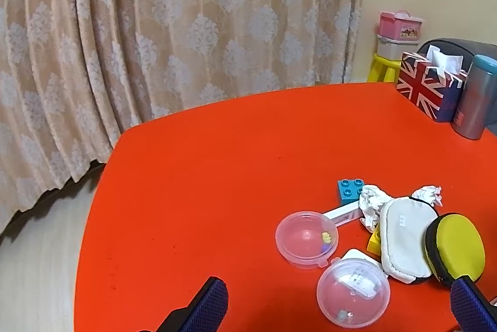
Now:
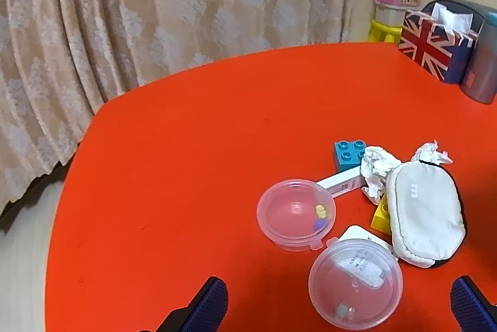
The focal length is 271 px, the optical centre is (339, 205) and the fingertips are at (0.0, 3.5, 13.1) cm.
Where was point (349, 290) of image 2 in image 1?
[349, 299]
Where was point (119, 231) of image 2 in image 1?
[148, 248]
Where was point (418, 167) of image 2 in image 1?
[407, 202]
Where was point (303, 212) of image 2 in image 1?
[312, 238]
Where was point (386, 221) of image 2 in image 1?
[378, 245]
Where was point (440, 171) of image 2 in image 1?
[425, 206]
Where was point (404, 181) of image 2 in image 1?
[394, 212]
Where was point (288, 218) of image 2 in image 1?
[300, 242]
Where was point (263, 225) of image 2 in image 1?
[281, 247]
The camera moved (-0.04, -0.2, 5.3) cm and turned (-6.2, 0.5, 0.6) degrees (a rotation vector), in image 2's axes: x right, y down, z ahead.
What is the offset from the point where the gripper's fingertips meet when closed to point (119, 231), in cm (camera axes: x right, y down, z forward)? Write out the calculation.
In image 1: (148, 248)
Lens distortion: too large to triangulate
Depth ≈ 19.6 cm
Right of the camera ≈ -21.2 cm
Down from the camera ≈ 2.5 cm
Offset = (right, down, depth) - fingertips = (-21.2, 2.5, 19.6) - (0.0, 3.5, 13.1) = (-21.2, -1.0, 6.5) cm
Between the fingers? no
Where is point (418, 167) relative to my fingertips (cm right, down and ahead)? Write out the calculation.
In image 1: (407, 202)
Lens distortion: too large to triangulate
Depth ≈ 21.1 cm
Right of the camera ≈ 6.3 cm
Down from the camera ≈ -3.1 cm
Offset = (right, down, depth) - fingertips = (6.3, -3.1, 21.1) - (0.0, 3.5, 13.1) = (6.3, -6.6, 8.0) cm
Between the fingers? no
